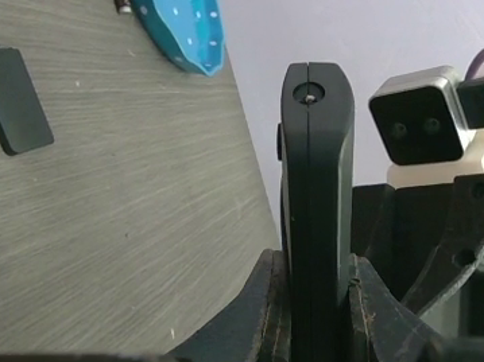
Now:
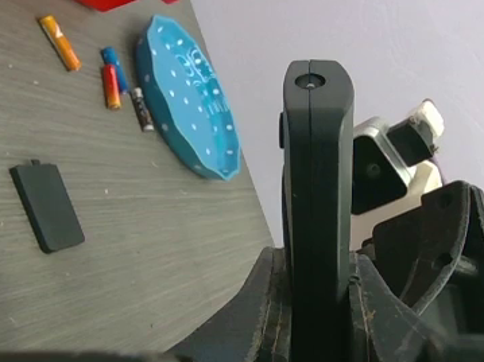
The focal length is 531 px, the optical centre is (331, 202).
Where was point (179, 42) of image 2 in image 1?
out of view
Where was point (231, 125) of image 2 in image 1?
[215, 12]
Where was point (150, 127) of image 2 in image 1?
[127, 9]
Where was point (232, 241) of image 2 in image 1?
[211, 142]
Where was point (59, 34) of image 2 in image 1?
out of view
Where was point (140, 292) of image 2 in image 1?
[115, 199]
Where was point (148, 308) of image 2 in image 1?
[123, 216]
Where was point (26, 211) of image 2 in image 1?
out of view
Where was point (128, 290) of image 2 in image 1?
[102, 196]
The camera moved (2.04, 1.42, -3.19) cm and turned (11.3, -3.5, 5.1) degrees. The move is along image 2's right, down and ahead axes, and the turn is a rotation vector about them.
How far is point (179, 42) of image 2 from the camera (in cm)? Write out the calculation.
In image 1: out of view, so can't triangulate
Estimated depth ≈ 63.4 cm
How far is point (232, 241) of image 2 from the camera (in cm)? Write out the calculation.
In image 1: (211, 142)
Lens distortion: small
Without the rotation = (211, 142) rotated by (-11.3, 3.5, -5.1) degrees = (245, 256)
Shift in y = 256 − 241 = 15 px
Pixels from centre = 256 − 202 = 54 px
Depth = (focal length × move down − pixels from centre × move ahead) / shift = (531 × 1.42 − 54 × (-3.19)) / 15 = (754.02 − (-172.26)) / 15 = 926.28 / 15 = 61.8 cm
